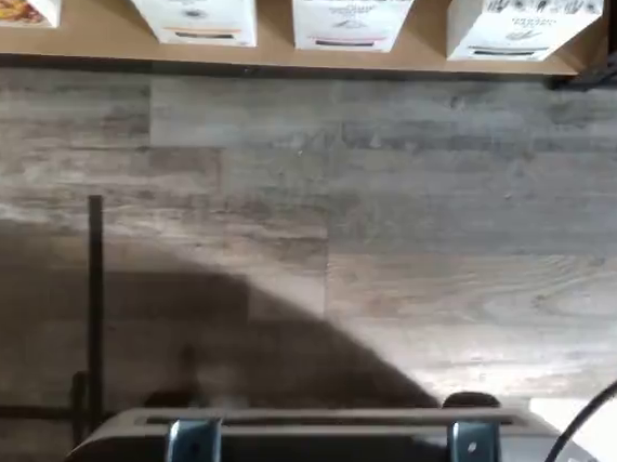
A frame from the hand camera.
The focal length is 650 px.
<question>Taking depth into account, what's the distance between pixel column 433, row 180 and pixel column 372, row 284? Measure in centimetres. Roughly is fine.</question>
<answer>roughly 17 centimeters</answer>
<question>Taking depth into account, what's the distance between pixel column 560, row 219 and pixel column 217, row 341? Measure in centimetres. Roughly is fine.</question>
<answer>roughly 50 centimeters</answer>
<question>Taking depth into account, what's the distance between pixel column 172, row 200 and pixel column 580, row 369? Measure in centimetres. Roughly is fine.</question>
<answer>roughly 61 centimeters</answer>
<question>Quick one: depth of pixel column 580, row 369? Measure in centimetres. Roughly is fine.</question>
<answer>roughly 90 centimeters</answer>
